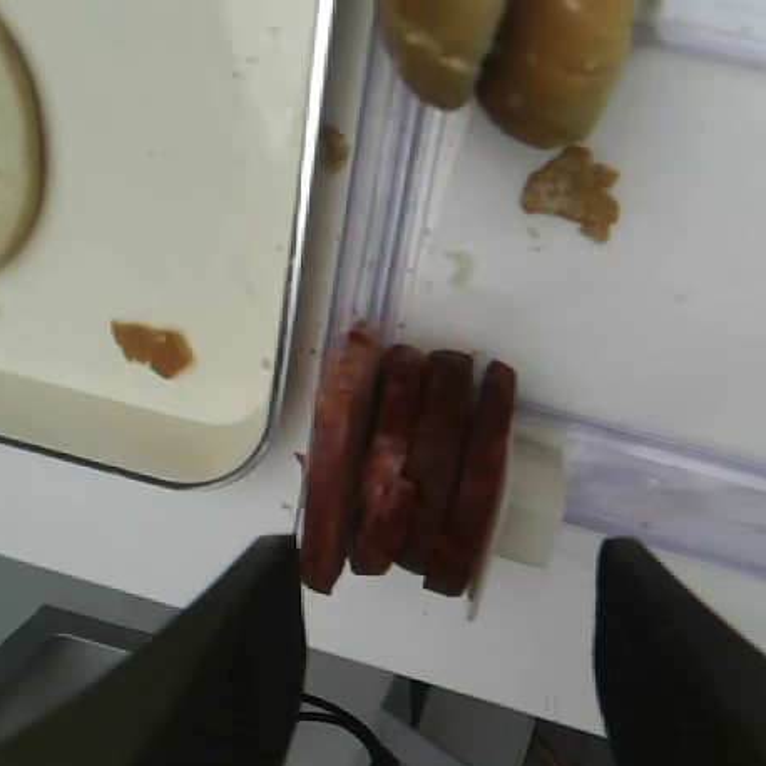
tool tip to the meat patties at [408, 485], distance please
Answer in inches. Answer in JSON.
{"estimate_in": 2.7}
